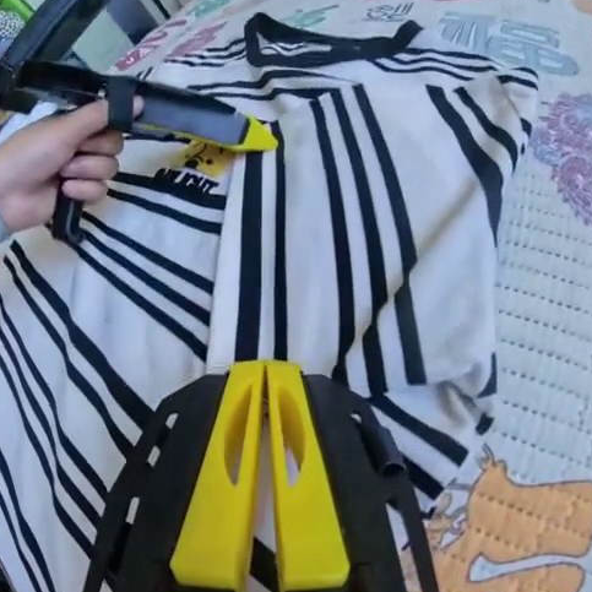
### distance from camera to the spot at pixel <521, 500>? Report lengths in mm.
111 mm.

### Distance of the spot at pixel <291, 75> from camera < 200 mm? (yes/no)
No.

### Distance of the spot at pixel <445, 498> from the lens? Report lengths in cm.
12.1 cm.

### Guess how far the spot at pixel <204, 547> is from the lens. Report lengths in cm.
5.4 cm.

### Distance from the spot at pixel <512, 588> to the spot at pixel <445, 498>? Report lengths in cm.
5.1 cm.

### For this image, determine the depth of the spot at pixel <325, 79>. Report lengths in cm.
27.9 cm.

